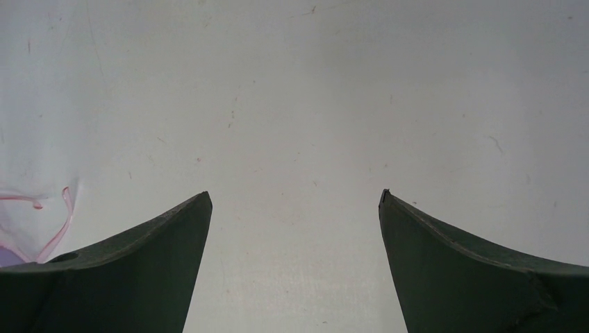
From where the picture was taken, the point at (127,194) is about 39.0 centimeters away.
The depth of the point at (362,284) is 31.6 centimeters.
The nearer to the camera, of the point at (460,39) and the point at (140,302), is the point at (140,302).
